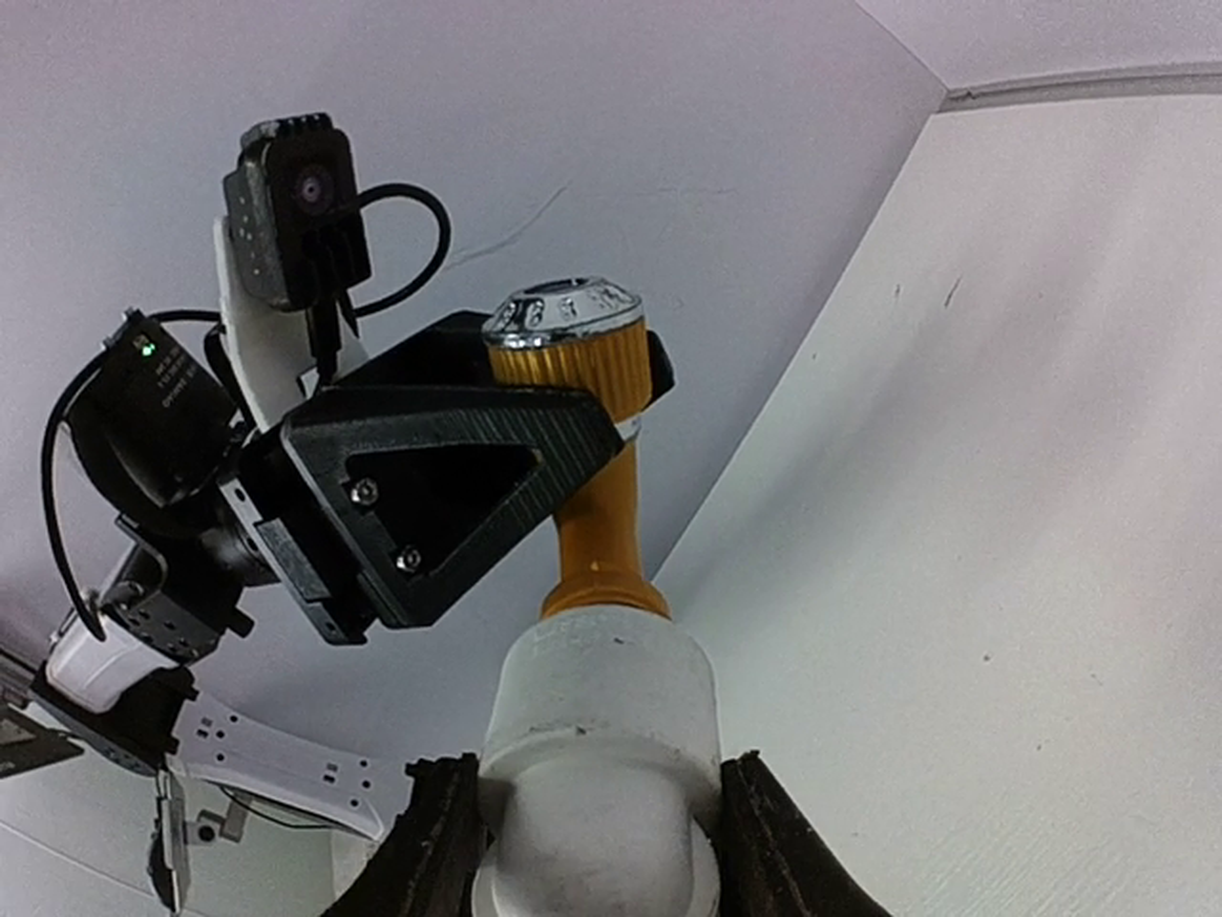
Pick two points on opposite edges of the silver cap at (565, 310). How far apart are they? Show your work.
Physical size: about 3.5 cm
Edges: (484, 329), (635, 294)
Size in pixels = sqrt((635 - 484)^2 + (329 - 294)^2) = 155 px
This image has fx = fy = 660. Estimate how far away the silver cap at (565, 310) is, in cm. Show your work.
Distance from the camera = focal length * physical size / size in pixels = 660 * 3.5 / 155 = 14.9 cm
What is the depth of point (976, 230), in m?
0.411
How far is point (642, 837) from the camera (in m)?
0.072
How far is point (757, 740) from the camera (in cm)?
40.6
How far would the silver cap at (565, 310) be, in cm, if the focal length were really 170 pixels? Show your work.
Distance from the camera = focal length * physical size / size in pixels = 170 * 3.5 / 155 = 3.8 cm
